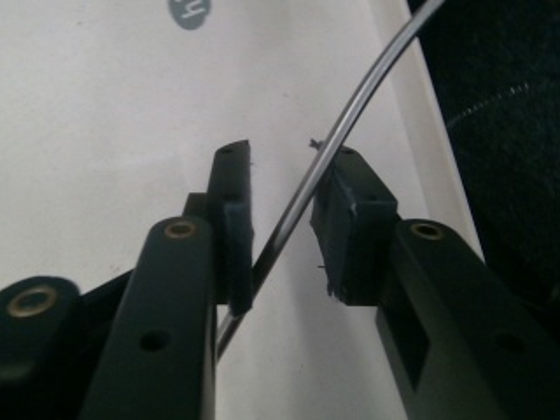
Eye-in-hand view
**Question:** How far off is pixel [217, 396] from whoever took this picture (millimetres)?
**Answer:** 140

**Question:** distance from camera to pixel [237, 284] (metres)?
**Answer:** 0.089

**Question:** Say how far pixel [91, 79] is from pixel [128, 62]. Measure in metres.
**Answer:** 0.017

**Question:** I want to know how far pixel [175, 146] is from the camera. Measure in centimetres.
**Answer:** 15.4

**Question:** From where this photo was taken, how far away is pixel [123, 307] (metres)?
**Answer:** 0.059

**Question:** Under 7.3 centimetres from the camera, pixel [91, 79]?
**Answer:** nope

